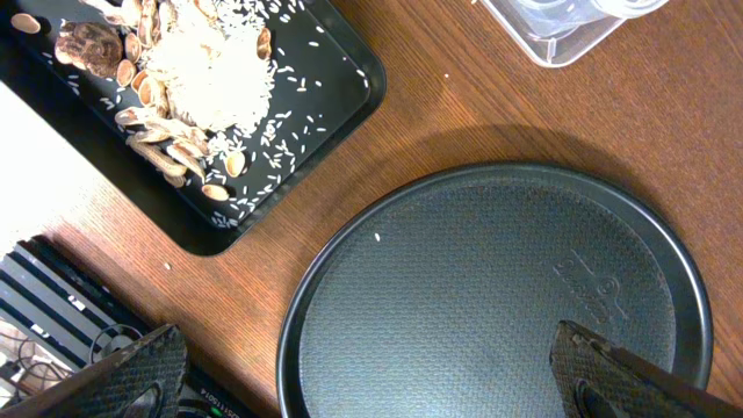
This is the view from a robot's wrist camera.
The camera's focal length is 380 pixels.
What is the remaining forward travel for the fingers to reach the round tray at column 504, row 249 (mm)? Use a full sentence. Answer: Along the tool axis, the round tray at column 504, row 249 sits beyond the tool tip by 196 mm.
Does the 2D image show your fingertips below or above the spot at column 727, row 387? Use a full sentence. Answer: In the 2D image, the fingertips are above the spot at column 727, row 387.
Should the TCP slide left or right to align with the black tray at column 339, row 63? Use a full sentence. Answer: To grasp the black tray at column 339, row 63, the jaws have to slide left.
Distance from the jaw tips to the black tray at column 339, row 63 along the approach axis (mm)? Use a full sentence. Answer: Along the tool axis, the black tray at column 339, row 63 sits beyond the tool tip by 229 mm.
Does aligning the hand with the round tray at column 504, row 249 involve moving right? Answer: Yep.
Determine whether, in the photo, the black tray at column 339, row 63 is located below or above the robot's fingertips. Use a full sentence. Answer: The black tray at column 339, row 63 appears above the robot's fingertips in the photo.
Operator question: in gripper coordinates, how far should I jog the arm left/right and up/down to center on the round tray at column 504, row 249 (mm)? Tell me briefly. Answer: Shift 109 mm to the right and 94 mm down.
